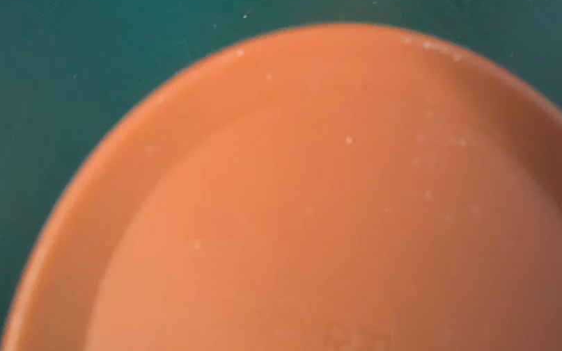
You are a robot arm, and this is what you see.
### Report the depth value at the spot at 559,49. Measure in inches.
The spot at 559,49 sits about 6.8 inches away.

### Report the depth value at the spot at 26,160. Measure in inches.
The spot at 26,160 sits about 6.9 inches away.

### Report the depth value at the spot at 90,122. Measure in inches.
The spot at 90,122 sits about 6.9 inches away.

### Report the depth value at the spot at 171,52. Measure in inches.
The spot at 171,52 sits about 7.0 inches away.

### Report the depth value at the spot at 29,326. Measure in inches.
The spot at 29,326 sits about 2.4 inches away.

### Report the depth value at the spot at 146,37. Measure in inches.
The spot at 146,37 sits about 7.1 inches away.

